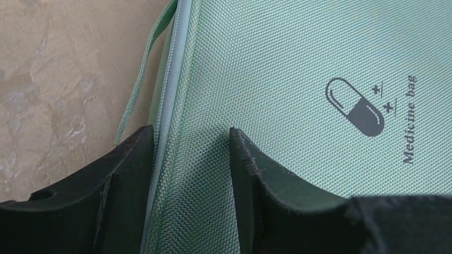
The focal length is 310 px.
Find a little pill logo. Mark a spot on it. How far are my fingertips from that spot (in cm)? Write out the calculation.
Where the fingertips would meet: pixel (190, 134), depth ≈ 14.8 cm
Little pill logo: pixel (344, 97), depth ≈ 16.6 cm
Forward = object depth - fingertip depth = 16.6 - 14.8 = 1.8 cm
Right of the fingertips ≈ 8.3 cm
Down from the fingertips ≈ -1.7 cm
Total distance = sqrt(forward^2 + right^2 + down^2) = sqrt(1.8^2 + 8.3^2 + (-1.7)^2) = 8.7 cm
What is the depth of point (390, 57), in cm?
17.7
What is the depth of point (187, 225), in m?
0.132
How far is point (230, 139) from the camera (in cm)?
13.5
